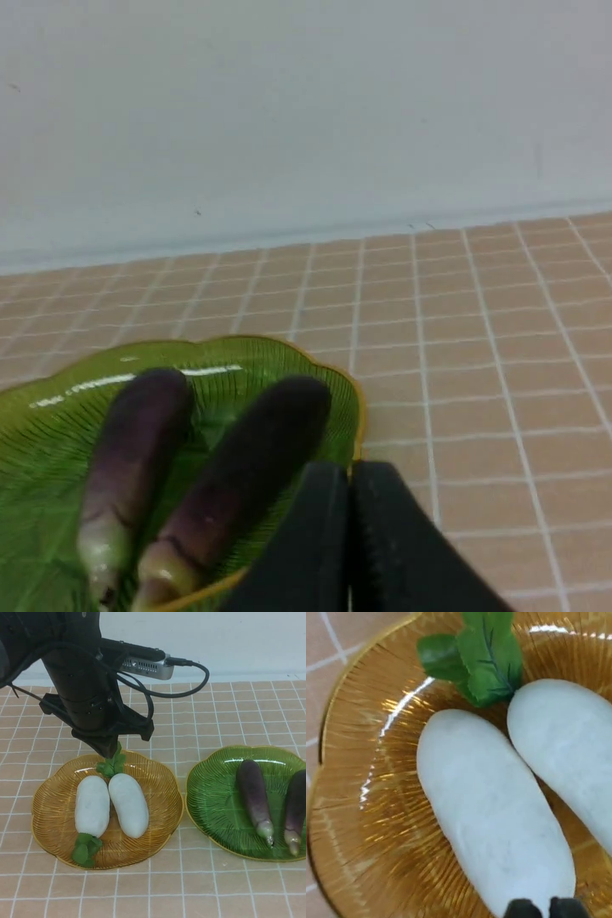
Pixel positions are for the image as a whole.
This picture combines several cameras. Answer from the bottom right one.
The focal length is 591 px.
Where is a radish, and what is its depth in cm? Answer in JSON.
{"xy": [495, 802], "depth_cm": 27.6}
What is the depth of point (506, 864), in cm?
27.5
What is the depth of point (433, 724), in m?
0.290
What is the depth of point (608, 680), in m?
0.313
